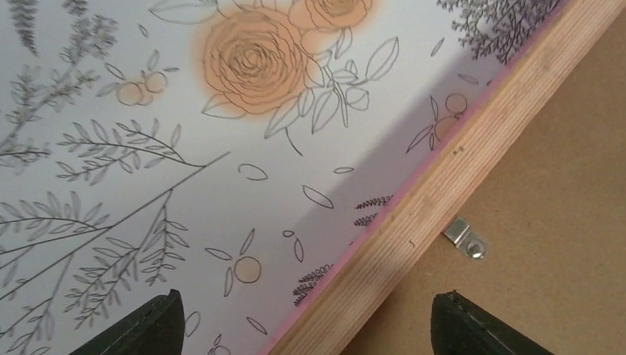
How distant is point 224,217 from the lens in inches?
4.92

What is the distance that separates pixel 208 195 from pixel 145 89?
0.047 metres

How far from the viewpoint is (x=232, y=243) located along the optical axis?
12.4 cm

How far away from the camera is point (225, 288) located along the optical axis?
12.1 cm

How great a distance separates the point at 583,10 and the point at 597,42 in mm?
18

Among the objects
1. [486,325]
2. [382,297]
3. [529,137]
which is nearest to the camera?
[486,325]

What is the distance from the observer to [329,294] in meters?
0.107

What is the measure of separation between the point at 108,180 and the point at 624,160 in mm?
181

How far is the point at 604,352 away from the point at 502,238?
4.7 cm

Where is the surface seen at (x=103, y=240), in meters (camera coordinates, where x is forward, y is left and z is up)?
(0.121, 0.072, -0.022)

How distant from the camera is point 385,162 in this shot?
13.2 centimetres

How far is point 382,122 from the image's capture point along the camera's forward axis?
0.441ft

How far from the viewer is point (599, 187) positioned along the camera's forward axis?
0.125 meters

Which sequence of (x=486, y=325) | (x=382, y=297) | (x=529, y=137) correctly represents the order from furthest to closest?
(x=529, y=137) → (x=382, y=297) → (x=486, y=325)

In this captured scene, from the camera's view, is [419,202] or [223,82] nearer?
[419,202]

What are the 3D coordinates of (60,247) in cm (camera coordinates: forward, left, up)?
(12.0, 8.7, -2.4)

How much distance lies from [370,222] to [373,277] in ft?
0.082

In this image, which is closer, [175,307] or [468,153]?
[175,307]

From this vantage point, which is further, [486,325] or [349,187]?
[349,187]

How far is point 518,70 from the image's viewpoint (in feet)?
0.392

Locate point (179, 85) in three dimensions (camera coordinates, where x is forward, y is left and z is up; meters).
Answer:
(0.132, 0.050, 0.034)

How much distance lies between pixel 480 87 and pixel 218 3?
10.6cm

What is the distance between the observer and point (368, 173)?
0.429ft
